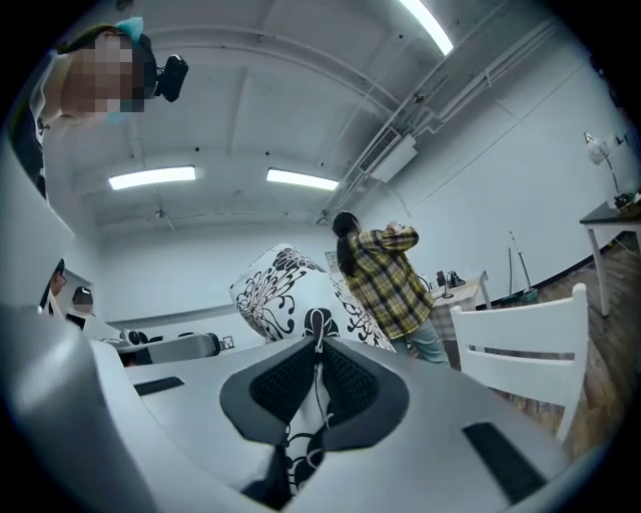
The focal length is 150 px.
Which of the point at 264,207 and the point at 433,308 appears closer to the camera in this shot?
the point at 433,308

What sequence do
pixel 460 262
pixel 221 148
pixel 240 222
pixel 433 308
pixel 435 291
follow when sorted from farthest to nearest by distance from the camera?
1. pixel 240 222
2. pixel 460 262
3. pixel 221 148
4. pixel 435 291
5. pixel 433 308

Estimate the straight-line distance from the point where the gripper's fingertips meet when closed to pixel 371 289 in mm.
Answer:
795

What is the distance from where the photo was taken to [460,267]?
1.95m

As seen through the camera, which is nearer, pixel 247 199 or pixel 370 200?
pixel 247 199

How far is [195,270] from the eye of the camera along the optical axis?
2.13m

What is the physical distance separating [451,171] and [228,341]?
178.59 inches

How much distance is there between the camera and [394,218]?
9.451ft

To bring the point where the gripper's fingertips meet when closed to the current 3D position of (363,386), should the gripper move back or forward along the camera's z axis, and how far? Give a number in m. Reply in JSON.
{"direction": "back", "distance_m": 0.029}

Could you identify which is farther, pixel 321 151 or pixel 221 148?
pixel 321 151

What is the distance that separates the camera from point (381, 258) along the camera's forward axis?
0.81 m

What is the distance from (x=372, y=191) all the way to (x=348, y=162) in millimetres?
883

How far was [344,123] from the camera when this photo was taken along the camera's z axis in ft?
6.25

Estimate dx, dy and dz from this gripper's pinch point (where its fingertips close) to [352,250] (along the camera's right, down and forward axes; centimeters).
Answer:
(19.4, -10.3, 78.5)

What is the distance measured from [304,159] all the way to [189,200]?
2153 mm

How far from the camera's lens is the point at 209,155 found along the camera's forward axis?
1.63 m

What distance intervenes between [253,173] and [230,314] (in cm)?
239.1

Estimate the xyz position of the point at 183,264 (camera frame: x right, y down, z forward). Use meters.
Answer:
(-2.355, 0.081, 2.058)

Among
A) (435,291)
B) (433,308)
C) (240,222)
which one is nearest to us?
(433,308)

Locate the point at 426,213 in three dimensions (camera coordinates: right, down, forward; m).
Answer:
(1.887, -0.816, 2.323)

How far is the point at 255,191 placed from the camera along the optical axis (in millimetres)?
2534

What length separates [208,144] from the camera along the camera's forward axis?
1499mm

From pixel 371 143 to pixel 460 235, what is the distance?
2008 millimetres

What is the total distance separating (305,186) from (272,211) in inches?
33.32

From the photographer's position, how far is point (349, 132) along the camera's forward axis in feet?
6.82

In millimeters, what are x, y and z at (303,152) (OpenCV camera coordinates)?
(-286, -1795, 2219)

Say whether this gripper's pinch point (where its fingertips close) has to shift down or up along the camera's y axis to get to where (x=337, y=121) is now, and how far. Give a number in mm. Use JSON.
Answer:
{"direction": "up", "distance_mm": 2193}
